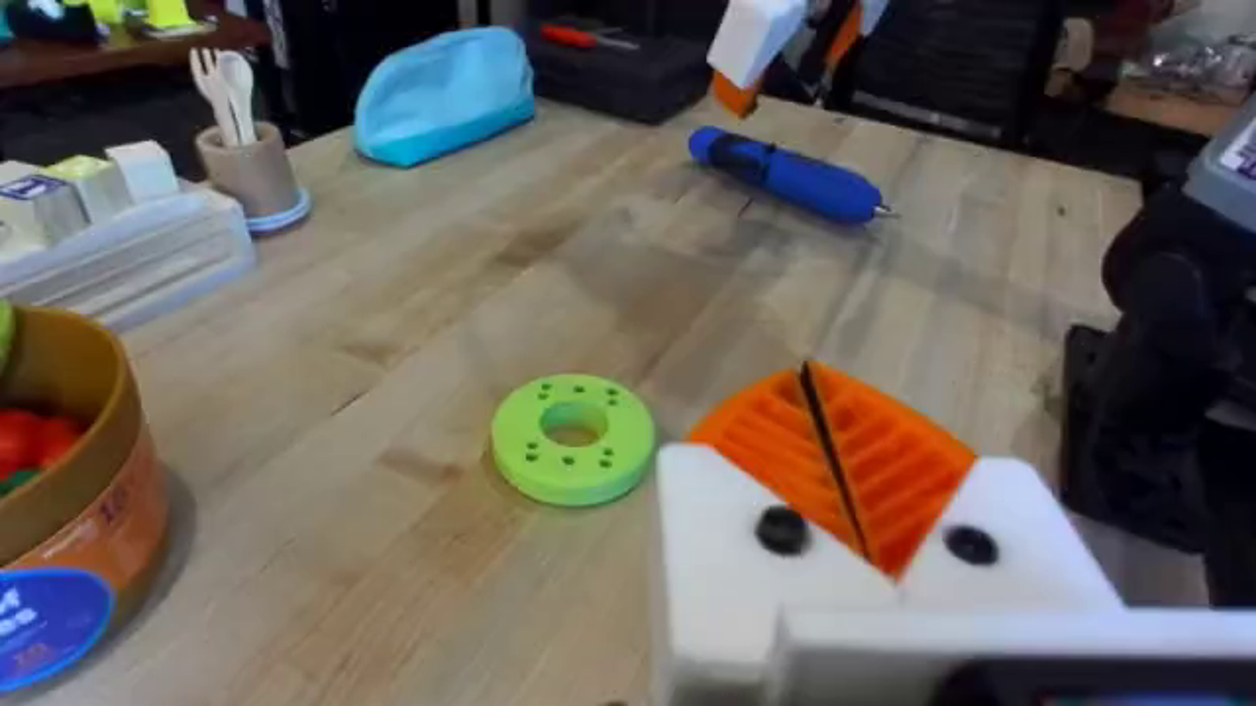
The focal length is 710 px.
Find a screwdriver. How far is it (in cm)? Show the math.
Location: (821, 187)
Edge pixels: (690, 145), (893, 212)
Span in pixels = √((893 - 690)² + (212 - 145)²) = 214 px
Real span ≈ 20.9 cm
Distance = focal length · real span / span in pixels = 710 · 20.9 / 214 = 69.3 cm
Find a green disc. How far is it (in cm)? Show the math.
Location: (574, 428)
Edge pixels: (493, 440), (652, 440)
Span in pixels = 652 - 493 = 159 px
Real span ≈ 8.4 cm
Distance = focal length · real span / span in pixels = 710 · 8.4 / 159 = 37.5 cm
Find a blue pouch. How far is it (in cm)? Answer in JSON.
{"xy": [446, 95], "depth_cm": 70.0}
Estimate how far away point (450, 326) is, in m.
0.482
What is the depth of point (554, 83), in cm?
84.3
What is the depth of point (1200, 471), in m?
0.406
